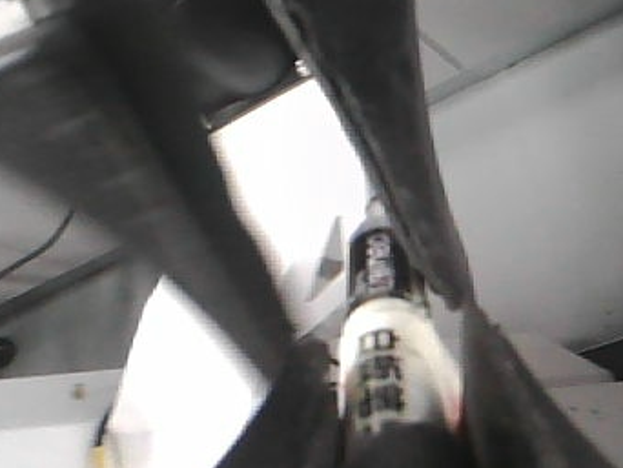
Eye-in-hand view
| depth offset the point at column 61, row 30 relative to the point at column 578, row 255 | -1.00 m. |
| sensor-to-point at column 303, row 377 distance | 0.10 m. |
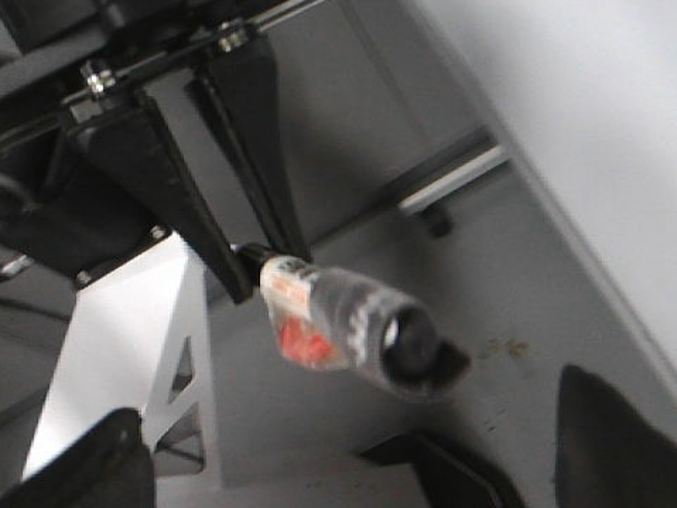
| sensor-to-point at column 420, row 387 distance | 0.15 m. |
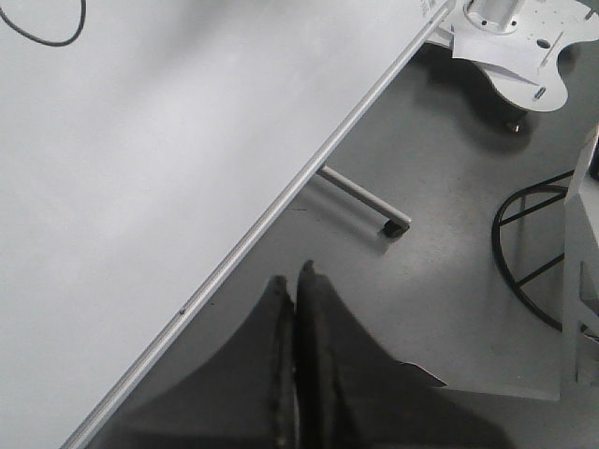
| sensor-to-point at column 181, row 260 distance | 0.39 m. |
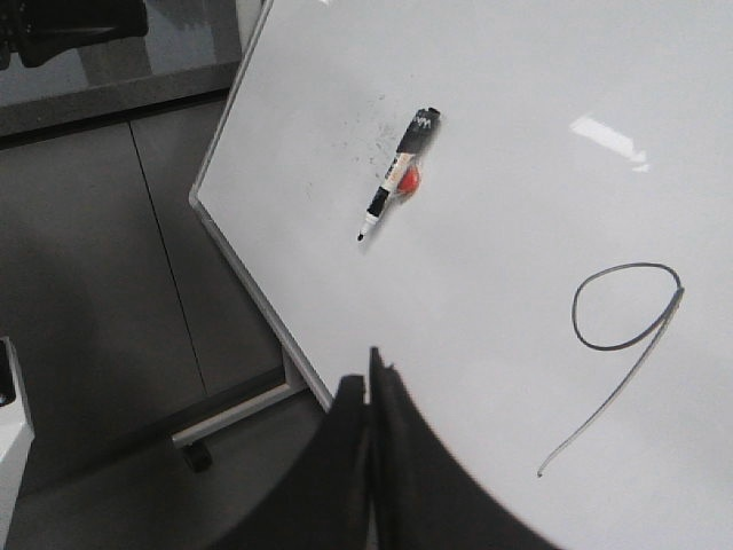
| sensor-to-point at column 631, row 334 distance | 0.37 m. |
